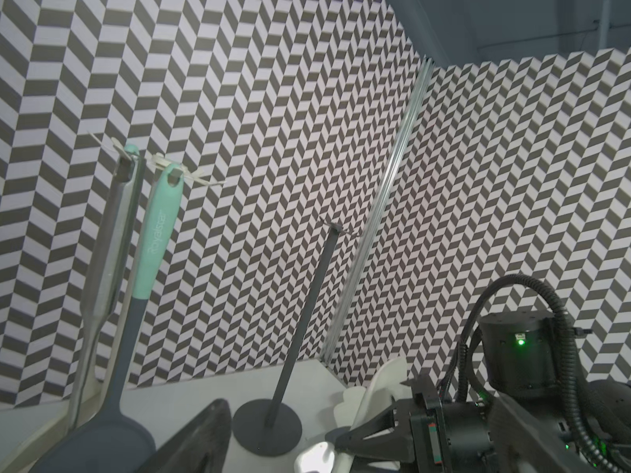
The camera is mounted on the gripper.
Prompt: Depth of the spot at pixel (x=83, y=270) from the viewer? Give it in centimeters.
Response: The range from the camera to the spot at pixel (x=83, y=270) is 45.8 centimeters.

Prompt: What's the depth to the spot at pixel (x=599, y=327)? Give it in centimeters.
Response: The range from the camera to the spot at pixel (x=599, y=327) is 43.3 centimeters.

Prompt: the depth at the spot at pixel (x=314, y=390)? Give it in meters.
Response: From where the picture was taken, the spot at pixel (x=314, y=390) is about 0.680 meters away.

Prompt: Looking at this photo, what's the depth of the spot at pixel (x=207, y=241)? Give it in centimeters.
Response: The camera is separated from the spot at pixel (x=207, y=241) by 56.8 centimeters.

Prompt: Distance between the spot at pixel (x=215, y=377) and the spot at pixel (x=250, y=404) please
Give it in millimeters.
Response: The spot at pixel (x=215, y=377) and the spot at pixel (x=250, y=404) are 111 millimeters apart.

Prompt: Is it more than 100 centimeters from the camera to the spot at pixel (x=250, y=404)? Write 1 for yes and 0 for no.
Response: 0

